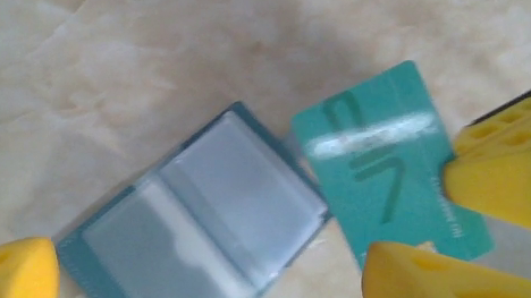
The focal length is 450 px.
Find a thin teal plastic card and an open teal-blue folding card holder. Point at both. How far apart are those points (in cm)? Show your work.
Thin teal plastic card: pixel (385, 165), depth ≈ 17.6 cm
Open teal-blue folding card holder: pixel (193, 238), depth ≈ 26.7 cm
Gap across the image ≈ 9.7 cm
Depth gap = 26.7 − 17.6 = 9.1 cm
Distance = √(gap across the image² + depth gap²) = √(9.7² + 9.1²) = 13.3 cm
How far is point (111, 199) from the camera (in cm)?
27.2
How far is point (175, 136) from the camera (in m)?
0.30
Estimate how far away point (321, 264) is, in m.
0.29
